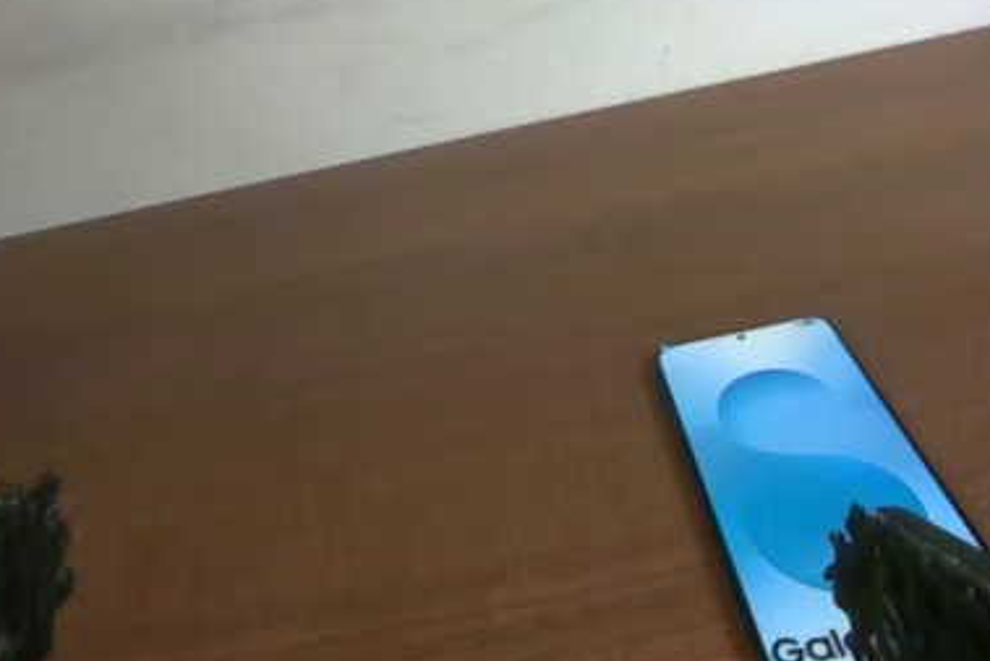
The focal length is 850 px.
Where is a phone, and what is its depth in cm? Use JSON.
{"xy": [805, 453], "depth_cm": 29.8}
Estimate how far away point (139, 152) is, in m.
0.624
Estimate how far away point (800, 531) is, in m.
0.274
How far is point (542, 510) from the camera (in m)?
0.315
